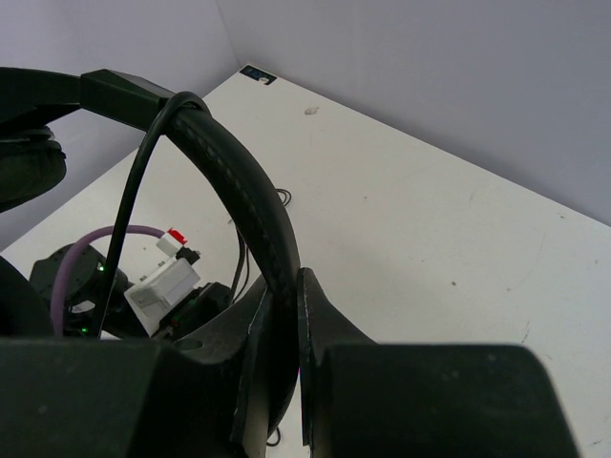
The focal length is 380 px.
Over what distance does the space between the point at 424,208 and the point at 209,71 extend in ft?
2.081

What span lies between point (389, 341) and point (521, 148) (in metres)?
0.363

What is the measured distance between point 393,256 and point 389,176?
0.163 meters

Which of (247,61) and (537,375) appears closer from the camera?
(537,375)

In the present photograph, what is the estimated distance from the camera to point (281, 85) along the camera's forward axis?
87.4 cm

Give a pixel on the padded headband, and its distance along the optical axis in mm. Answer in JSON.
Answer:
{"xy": [240, 180], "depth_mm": 104}

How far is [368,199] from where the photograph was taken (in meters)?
0.652

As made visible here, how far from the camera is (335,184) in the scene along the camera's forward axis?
68.5 cm

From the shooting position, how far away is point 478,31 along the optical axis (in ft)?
1.629

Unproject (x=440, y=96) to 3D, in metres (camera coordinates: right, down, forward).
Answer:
(0.225, -0.230, 0.620)

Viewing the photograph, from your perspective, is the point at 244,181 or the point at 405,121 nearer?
the point at 244,181

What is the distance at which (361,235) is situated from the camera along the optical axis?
61.6 centimetres

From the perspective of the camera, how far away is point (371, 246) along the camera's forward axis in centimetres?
60.2

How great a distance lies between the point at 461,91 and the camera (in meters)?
0.582

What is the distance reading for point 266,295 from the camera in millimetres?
117

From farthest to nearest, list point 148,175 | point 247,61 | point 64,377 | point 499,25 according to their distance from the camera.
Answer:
1. point 247,61
2. point 148,175
3. point 499,25
4. point 64,377

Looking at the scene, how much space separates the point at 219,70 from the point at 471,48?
0.627 metres

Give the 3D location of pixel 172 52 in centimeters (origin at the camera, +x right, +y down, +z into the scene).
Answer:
(-29.6, -40.3, 82.1)
